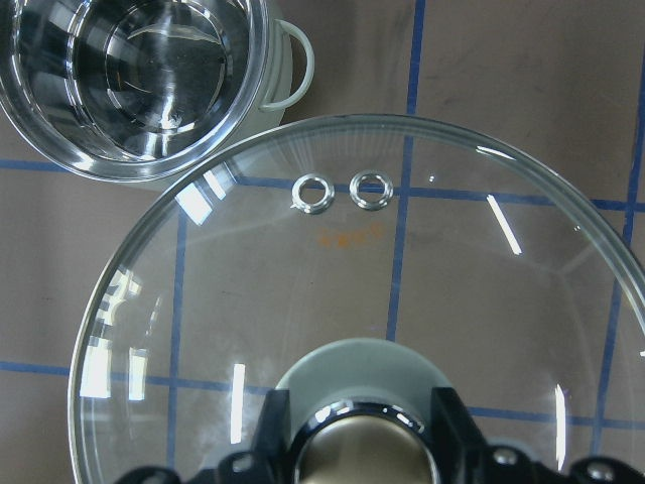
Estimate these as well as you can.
The point at 127,99 has a depth from the camera of 464 mm.
Of the point at 383,436 and the point at 484,399, the shallower in depth is the point at 383,436.
In camera coordinates, the point at 45,246 has a depth of 533 mm.
